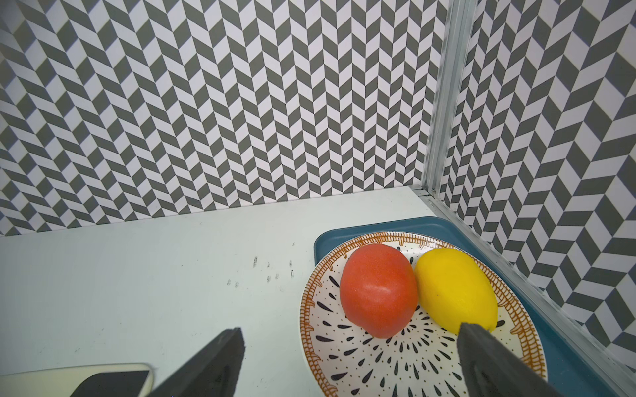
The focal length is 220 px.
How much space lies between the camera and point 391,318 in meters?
0.192

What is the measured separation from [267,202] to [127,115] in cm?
27.7

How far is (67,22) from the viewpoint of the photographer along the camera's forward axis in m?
0.311

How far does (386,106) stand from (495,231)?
0.943 feet

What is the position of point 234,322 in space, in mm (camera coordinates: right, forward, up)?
(-98, 249, -126)

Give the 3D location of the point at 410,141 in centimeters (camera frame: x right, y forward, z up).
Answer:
(19.6, 48.8, 12.2)

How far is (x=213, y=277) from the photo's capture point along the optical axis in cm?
30.4

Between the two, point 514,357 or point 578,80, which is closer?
point 514,357

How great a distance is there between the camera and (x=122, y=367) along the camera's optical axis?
211 millimetres

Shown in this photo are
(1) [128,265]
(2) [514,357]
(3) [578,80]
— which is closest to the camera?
(2) [514,357]

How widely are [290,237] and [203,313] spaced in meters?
0.159

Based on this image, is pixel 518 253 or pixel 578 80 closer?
pixel 578 80

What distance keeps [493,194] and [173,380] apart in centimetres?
46.5

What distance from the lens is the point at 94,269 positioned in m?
0.328

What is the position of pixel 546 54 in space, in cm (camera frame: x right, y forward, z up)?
(27.9, 27.5, 17.1)

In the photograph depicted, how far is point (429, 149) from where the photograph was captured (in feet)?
1.623

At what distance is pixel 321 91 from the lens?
1.350 feet

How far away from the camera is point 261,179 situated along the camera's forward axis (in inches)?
18.42

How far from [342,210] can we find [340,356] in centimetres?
26.3

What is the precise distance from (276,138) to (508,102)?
0.382 metres

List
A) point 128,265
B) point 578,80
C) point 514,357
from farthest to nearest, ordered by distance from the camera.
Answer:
point 128,265, point 578,80, point 514,357

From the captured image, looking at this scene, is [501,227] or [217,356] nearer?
[217,356]

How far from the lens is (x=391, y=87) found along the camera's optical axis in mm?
429
